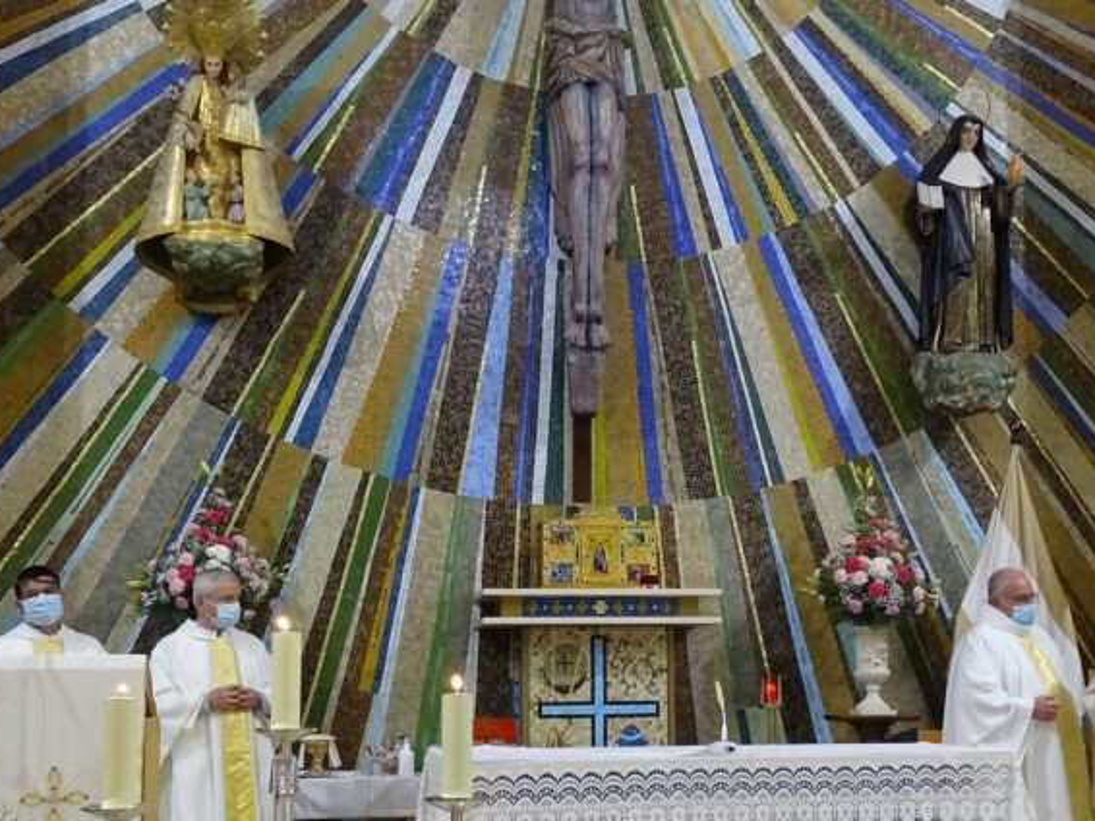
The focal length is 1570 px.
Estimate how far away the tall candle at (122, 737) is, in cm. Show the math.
Edges: (126, 683), (120, 808)
Actual span ≈ 24.9 cm
Apparent span = √((126 - 120)² + (808 - 683)²) = 125 px
Distance = focal length × actual span / apparent span = 1570 × 24.9 / 125 = 312.7 cm
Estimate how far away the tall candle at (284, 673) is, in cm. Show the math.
Edges: (286, 616), (286, 731)
Actual span ≈ 26.2 cm
Apparent span = 731 - 616 = 115 px
Distance = focal length × actual span / apparent span = 1570 × 26.2 / 115 = 357.7 cm
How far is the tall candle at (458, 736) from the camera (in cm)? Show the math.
Edges: (457, 673), (454, 799)
Actual span ≈ 28.4 cm
Apparent span = √((457 - 454)² + (799 - 673)²) = 126 px
Distance = focal length × actual span / apparent span = 1570 × 28.4 / 126 = 353.9 cm
